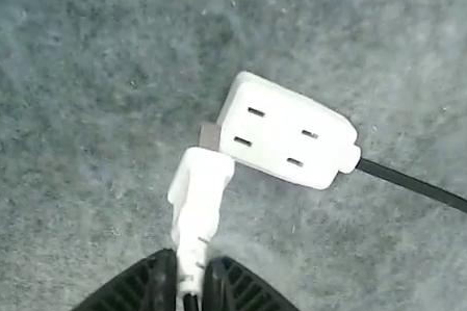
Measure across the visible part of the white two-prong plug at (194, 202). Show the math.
Real size ~ 3.9 cm
Opposite edges: (176, 270), (209, 151)
Size in pixels = sqrt((209 - 176)**2 + (270 - 151)**2) = 123 px
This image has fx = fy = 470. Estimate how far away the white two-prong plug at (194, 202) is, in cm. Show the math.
Depth = focal length * real size / size in pixels = 470 * 3.9 / 123 = 14.9 cm
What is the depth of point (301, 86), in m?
0.18
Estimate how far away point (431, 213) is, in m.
0.21
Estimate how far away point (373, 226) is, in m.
0.21
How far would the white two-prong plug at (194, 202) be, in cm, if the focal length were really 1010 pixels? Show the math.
Depth = focal length * real size / size in pixels = 1010 * 3.9 / 123 = 32.0 cm
